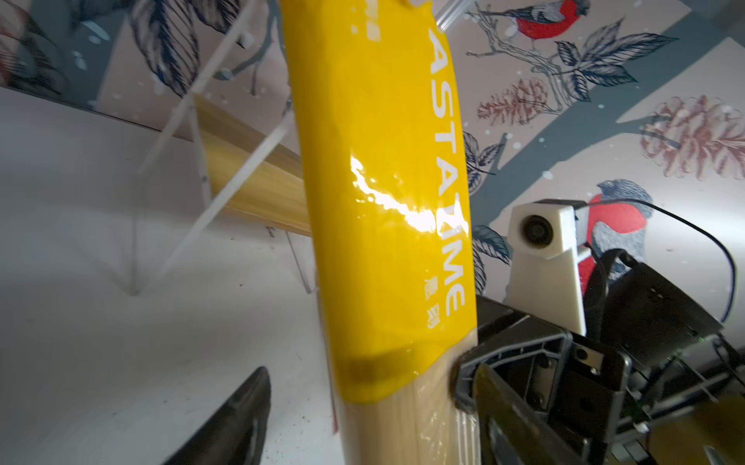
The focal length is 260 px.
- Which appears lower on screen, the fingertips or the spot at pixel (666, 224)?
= the fingertips
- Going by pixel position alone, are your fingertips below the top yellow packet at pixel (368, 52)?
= yes
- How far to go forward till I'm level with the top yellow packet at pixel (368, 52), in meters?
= 0.044
